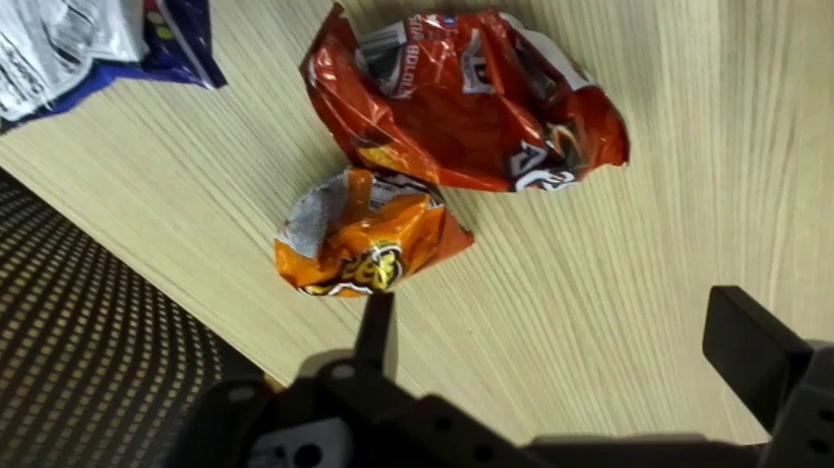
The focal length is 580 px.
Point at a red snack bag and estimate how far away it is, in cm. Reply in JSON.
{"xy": [457, 102], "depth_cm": 24.9}
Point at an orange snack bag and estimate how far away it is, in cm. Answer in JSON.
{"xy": [369, 231], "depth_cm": 26.3}
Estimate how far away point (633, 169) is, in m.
0.316
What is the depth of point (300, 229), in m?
0.276
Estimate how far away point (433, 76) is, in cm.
24.6
